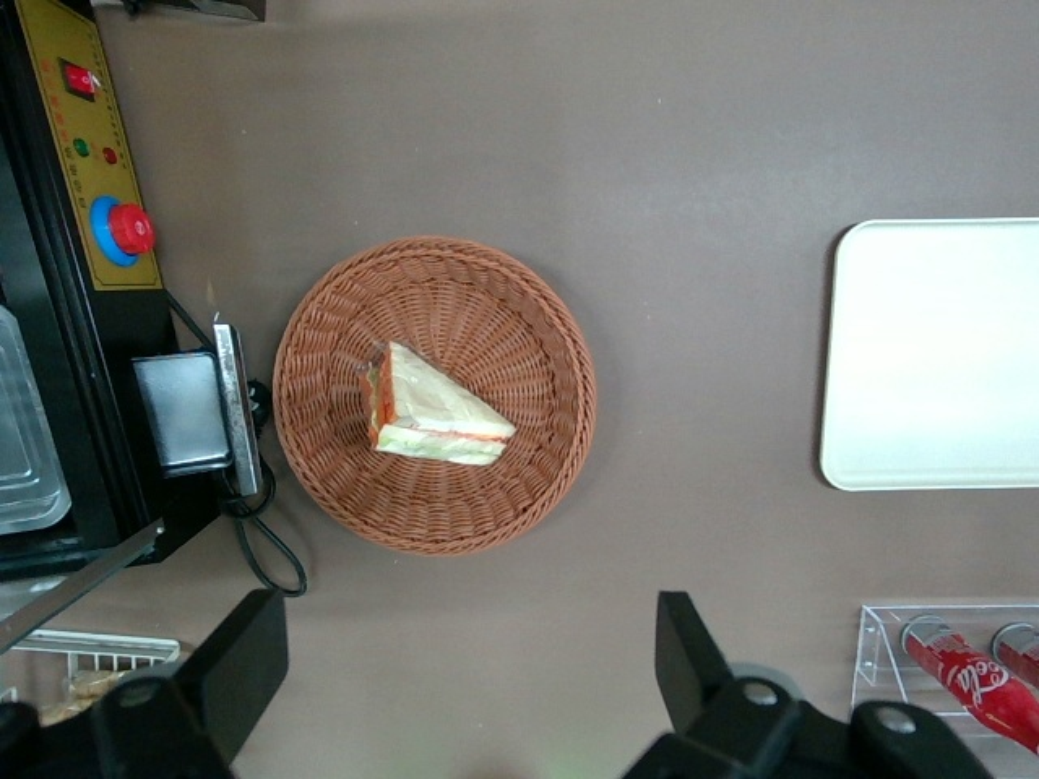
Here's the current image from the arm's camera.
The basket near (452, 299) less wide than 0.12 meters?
no
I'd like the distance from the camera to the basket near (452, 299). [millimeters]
591 millimeters
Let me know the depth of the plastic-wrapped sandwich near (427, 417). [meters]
0.510 meters
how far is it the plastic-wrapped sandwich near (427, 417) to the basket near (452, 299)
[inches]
5.3 inches
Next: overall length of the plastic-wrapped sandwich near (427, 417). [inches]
5.3 inches
